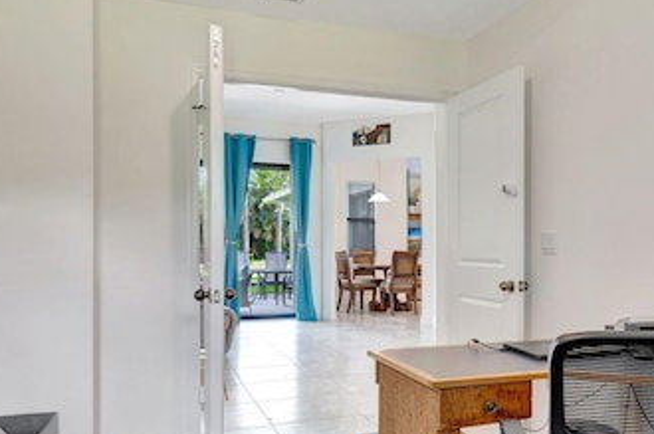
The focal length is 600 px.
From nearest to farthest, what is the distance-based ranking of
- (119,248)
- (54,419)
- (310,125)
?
1. (54,419)
2. (119,248)
3. (310,125)

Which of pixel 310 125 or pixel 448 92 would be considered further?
pixel 310 125

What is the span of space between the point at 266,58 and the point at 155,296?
1479 millimetres

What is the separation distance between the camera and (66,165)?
292cm

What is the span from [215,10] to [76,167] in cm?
120

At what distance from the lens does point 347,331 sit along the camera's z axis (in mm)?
7646

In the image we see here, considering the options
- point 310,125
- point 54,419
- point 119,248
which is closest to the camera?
point 54,419

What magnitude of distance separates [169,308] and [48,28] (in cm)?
147

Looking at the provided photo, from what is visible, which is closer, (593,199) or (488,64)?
(593,199)

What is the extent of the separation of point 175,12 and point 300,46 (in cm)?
70

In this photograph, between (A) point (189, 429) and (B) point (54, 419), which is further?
(A) point (189, 429)

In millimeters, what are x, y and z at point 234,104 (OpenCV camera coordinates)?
(-1126, -1404, 7778)

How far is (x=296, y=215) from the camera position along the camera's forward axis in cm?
885

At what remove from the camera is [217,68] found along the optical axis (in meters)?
2.62

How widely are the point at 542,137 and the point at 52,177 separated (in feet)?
7.89

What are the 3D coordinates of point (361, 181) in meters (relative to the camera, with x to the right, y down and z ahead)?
(0.58, -0.56, 9.63)

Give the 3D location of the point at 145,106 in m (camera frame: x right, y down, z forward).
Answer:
(-0.95, -0.58, 3.34)

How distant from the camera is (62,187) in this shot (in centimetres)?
290

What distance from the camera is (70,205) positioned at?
291 centimetres

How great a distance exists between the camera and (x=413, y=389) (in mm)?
1842

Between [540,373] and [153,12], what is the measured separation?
2764mm

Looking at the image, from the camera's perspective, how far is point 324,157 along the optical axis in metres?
8.96

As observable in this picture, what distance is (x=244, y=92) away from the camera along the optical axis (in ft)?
23.2
